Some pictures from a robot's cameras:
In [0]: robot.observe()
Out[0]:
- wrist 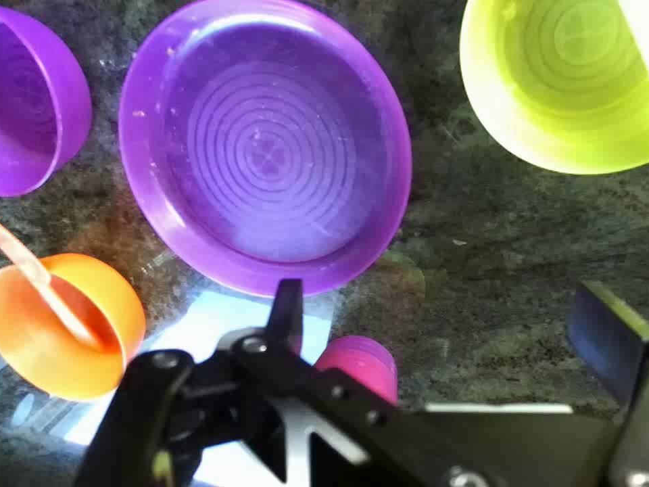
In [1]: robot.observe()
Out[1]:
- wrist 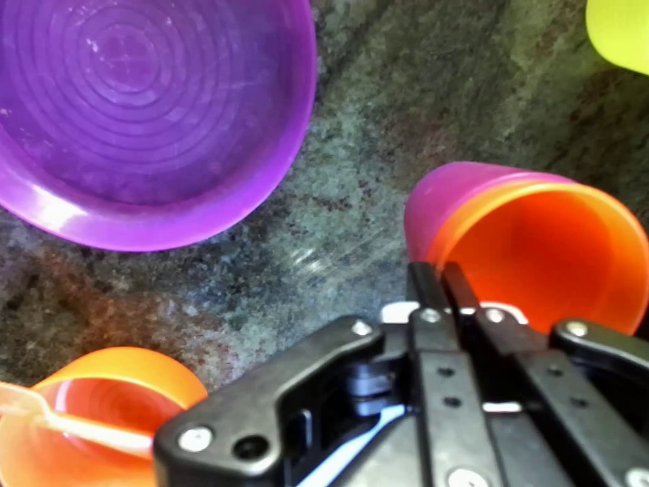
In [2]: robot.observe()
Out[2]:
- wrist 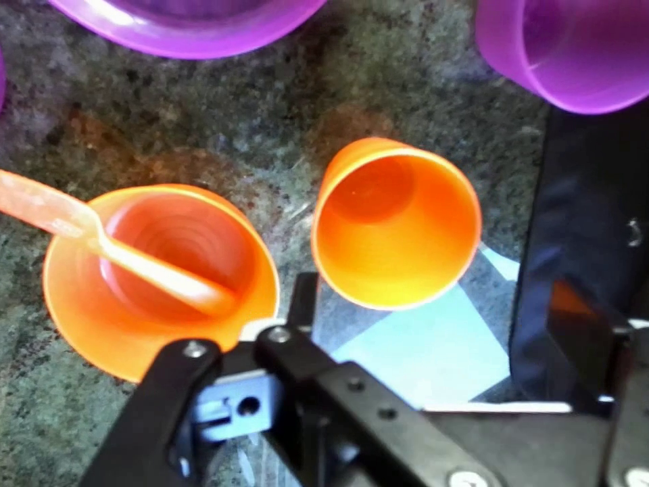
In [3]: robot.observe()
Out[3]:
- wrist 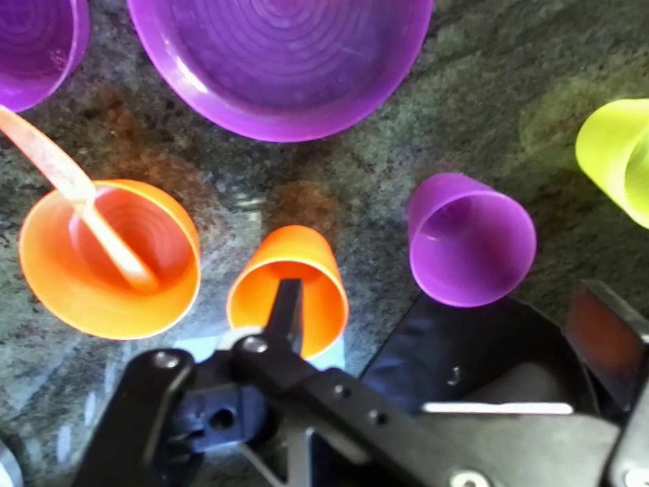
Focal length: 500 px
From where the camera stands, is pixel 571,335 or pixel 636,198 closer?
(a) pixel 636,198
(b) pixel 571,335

(b) pixel 571,335

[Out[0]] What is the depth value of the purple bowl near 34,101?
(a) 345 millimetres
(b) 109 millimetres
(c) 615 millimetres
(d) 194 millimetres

(a) 345 millimetres

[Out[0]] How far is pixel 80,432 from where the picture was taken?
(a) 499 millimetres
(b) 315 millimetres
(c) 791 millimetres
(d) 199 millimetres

(a) 499 millimetres

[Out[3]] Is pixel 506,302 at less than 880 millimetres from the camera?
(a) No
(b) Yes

(b) Yes

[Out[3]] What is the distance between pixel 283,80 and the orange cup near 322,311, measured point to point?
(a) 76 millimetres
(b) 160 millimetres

(b) 160 millimetres

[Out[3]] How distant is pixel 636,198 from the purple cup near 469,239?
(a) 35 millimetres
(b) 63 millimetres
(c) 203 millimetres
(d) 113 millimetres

(d) 113 millimetres

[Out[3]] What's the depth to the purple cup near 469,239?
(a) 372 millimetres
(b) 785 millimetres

(a) 372 millimetres

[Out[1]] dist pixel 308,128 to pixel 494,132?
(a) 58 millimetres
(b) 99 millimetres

(b) 99 millimetres

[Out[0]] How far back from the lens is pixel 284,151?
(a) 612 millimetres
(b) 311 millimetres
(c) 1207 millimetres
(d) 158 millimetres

(b) 311 millimetres

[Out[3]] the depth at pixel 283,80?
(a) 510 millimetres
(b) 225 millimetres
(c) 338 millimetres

(c) 338 millimetres

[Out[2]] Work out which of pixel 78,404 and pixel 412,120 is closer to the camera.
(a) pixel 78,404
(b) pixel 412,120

(b) pixel 412,120

